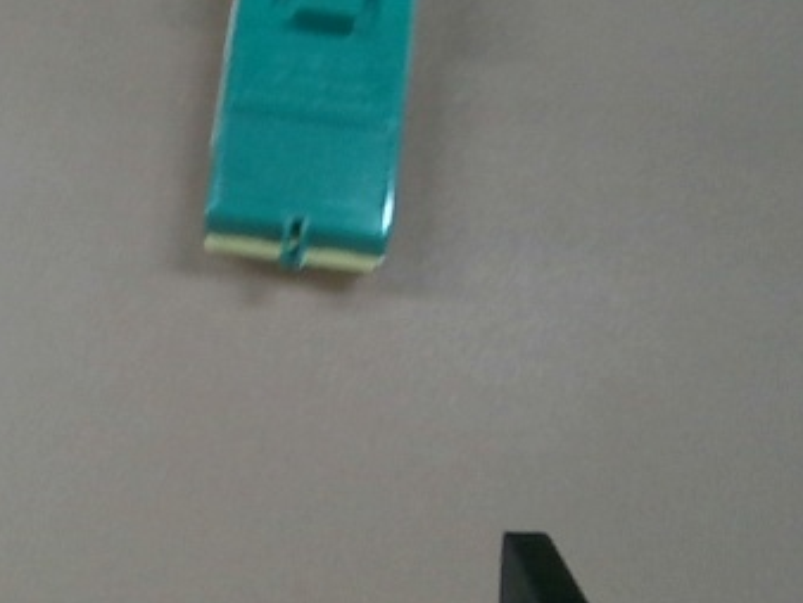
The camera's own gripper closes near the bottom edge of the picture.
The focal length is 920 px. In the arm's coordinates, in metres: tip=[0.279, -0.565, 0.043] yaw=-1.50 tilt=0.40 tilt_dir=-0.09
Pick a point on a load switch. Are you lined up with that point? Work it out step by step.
Load switch: at (317, 58)
Where the gripper would land: (231, 570)
Gap right in the picture ≈ 0.021 m
Gap up in the picture ≈ 0.117 m
Picture right, in the arm's axes = (cos(yaw), sin(yaw)) = (cos(-1.50), sin(-1.50)) = (0.071, -0.997)
Picture up, in the arm's axes = (-sin(yaw), cos(yaw)) = (0.997, 0.071)
Move = gap right × picture right + gap up × picture up = 0.021 × (0.071, -0.997) + 0.117 × (0.997, 0.071) = (0.118, -0.013) m
Target = tip + move = (0.279, -0.565) + (0.118, -0.013) = (0.397, -0.578) m
Distance to move = √(0.118² + (-0.013)²) = 0.119 m
Lined up (within 0.02 m)? 0.119 ≥ 0.02, so no
